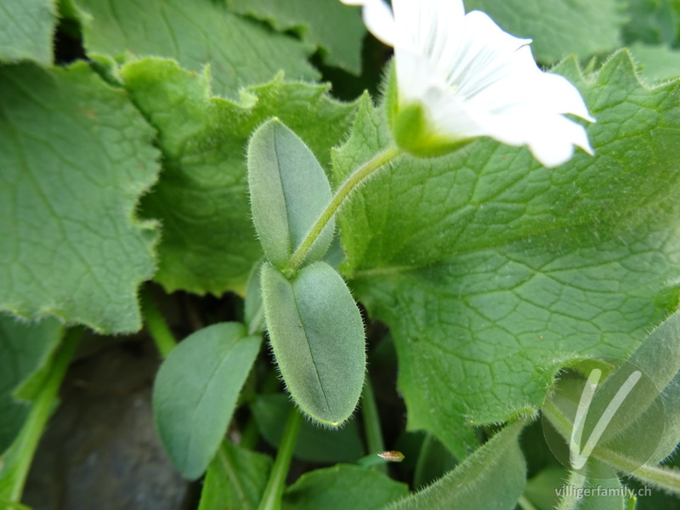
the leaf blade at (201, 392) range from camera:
4.9 inches
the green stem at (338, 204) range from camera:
4.1 inches
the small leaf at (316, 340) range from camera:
4.3 inches
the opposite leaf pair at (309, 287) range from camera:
4.3 inches
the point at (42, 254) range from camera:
5.1 inches
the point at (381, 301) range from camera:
5.4 inches
